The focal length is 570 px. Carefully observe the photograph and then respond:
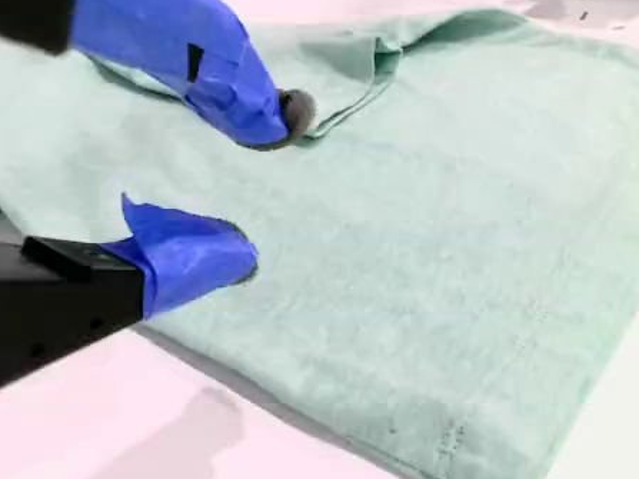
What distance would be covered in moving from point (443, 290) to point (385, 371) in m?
0.049

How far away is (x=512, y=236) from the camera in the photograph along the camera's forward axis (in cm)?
26.6

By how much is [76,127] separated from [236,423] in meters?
0.225

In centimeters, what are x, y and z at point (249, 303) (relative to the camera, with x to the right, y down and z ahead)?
(-3.0, 2.8, 23.9)

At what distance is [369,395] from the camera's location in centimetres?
20.7

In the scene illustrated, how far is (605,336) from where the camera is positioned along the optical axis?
0.225 m

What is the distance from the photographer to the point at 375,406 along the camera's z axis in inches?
8.01

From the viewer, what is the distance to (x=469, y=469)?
0.186 meters

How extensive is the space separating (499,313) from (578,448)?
60 mm

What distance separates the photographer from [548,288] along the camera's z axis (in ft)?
0.798

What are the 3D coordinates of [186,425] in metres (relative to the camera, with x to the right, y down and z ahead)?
(-0.050, 0.070, 0.206)

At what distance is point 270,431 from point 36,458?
8.7 centimetres

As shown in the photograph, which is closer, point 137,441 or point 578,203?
point 137,441

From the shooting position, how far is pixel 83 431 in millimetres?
206

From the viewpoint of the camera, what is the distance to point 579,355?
0.218 m

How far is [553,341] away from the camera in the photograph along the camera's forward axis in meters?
0.223

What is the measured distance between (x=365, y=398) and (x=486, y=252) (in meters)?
0.095

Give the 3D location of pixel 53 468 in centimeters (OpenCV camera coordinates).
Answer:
(-9.7, 8.3, 19.6)

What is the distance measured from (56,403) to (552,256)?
22.1cm
